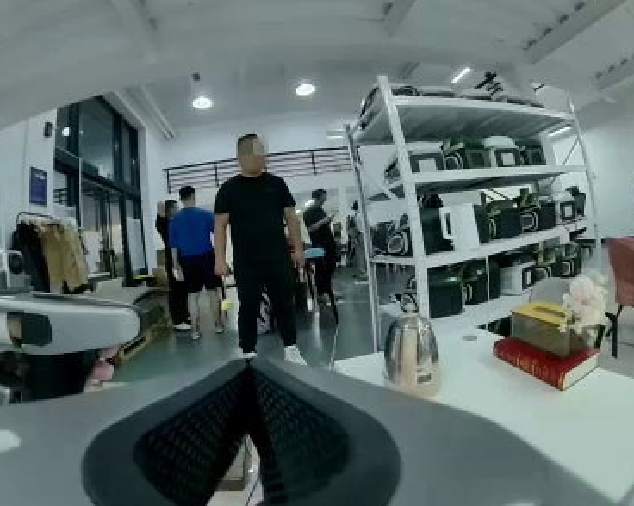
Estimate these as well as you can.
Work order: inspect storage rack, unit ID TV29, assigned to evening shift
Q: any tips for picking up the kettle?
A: Grip the handle, keep it level.
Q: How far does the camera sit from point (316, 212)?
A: 3.54 m.
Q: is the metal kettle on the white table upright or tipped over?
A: It's standing upright.
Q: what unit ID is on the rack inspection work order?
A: The unit ID is TV29.
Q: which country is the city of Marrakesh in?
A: Morocco
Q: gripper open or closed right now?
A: The dark jaws look closed, with their tips meeting.
